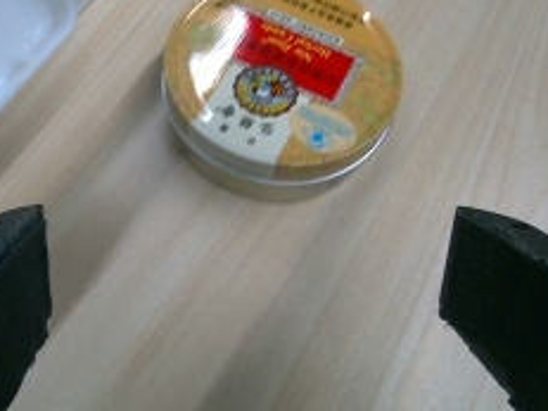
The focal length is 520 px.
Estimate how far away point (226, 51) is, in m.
0.152
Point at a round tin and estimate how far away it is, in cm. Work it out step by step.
Pixel: (281, 55)
Edge pixels: (164, 81), (399, 81)
Size in pixels = 399 - 164 = 235 px
Real size ≈ 6.8 cm
Distance = focal length × real size / size in pixels = 520 × 6.8 / 235 = 15.0 cm
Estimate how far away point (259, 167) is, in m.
0.140
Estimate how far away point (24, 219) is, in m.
0.088
